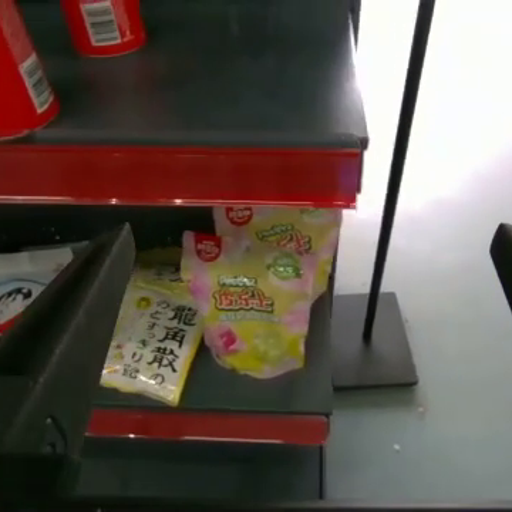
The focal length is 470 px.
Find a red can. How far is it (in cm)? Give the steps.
Pixel: (103, 20)
Edge pixels: (70, 28), (144, 28)
Size in the image = 144 - 70 = 74 px
Physical size: about 6.2 cm
Depth = focal length * physical size / size in the image = 470 * 6.2 / 74 = 39.4 cm
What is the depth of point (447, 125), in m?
1.859
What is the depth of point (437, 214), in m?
1.570
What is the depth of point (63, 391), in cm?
8.2
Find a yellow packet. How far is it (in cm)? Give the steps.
Pixel: (252, 285)
Edge pixels: (195, 301), (309, 316)
Size in the image = sqrt((309 - 195)^2 + (316 - 301)^2) = 115 px
Physical size: about 14.5 cm
Depth = focal length * physical size / size in the image = 470 * 14.5 / 115 = 59.3 cm
